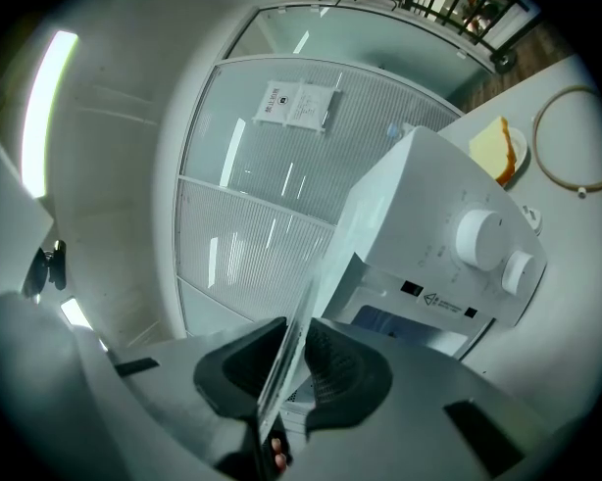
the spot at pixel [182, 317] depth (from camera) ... 1528 mm.
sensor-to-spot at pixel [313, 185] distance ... 819 mm.
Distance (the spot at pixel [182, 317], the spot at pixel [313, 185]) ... 2248 mm.
